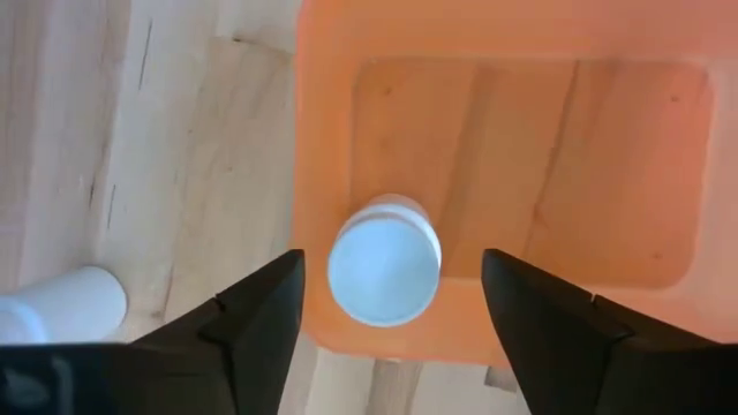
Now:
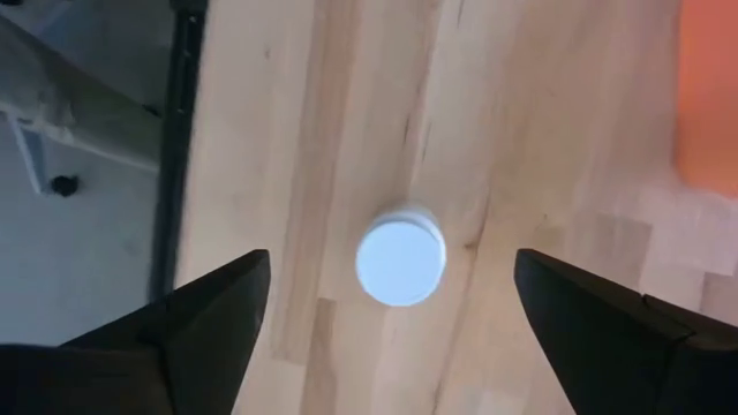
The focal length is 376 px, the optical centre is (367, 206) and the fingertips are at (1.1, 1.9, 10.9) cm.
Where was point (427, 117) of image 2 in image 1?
[112, 181]
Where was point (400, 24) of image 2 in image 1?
[84, 81]
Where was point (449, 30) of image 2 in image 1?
[131, 89]
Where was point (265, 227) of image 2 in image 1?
out of view
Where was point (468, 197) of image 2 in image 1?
[153, 268]
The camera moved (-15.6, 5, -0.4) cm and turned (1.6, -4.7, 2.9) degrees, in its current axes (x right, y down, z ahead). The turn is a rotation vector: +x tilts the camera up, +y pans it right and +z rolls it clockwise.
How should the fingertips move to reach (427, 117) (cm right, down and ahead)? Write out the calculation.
Match in image 1: (112, 181)
Lens distortion: small
Without the rotation = (112, 181) rotated by (-1.6, 4.7, -2.9) degrees = (154, 204)
Disparity in x = 154 − 427 = -273 px
Pixels from centre = 154 − 367 = -213 px
Depth = (focal length × move right − pixels from centre × move ahead) ÷ disparity = (376 × (-15.6) − (-213) × (-0.4)) ÷ (-273) = (-5865.6 − 85.2) ÷ (-273) = -5950.8 ÷ (-273) = 21.8 cm
Right of the camera = (x − centre x) × depth ÷ focal length = (427 − 367) × 21.8 ÷ 376 = 3.5 cm
Down from the camera = (y − centre y) × depth ÷ focal length = (117 − 206) × 21.8 ÷ 376 = -5.2 cm
From the fingertips = (right, down, depth) − fingertips = (3.5, -5.2, 21.8) − (1.1, 1.9, 10.9) = (2.4, -7.1, 10.9) cm
Would closing now pinch that exact spot? no
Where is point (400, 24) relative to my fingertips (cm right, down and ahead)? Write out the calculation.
Match in image 1: (84, 81)
Lens distortion: small
Without the rotation = (84, 81) rotated by (-1.6, 4.7, -2.9) degrees = (126, 112)
Disparity in x = 126 − 400 = -274 px
Pixels from centre = 126 − 367 = -241 px
Depth = (focal length × move right − pixels from centre × move ahead) ÷ disparity = (376 × (-15.6) − (-241) × (-0.4)) ÷ (-274) = (-5865.6 − 96.4) ÷ (-274) = -5962 ÷ (-274) = 21.8 cm
Right of the camera = (x − centre x) × depth ÷ focal length = (400 − 367) × 21.8 ÷ 376 = 1.9 cm
Down from the camera = (y − centre y) × depth ÷ focal length = (24 − 206) × 21.8 ÷ 376 = -10.6 cm
From the fingertips = (right, down, depth) − fingertips = (1.9, -10.6, 21.8) − (1.1, 1.9, 10.9) = (0.8, -12.5, 10.9) cm
Would closing now pinch that exact spot? no
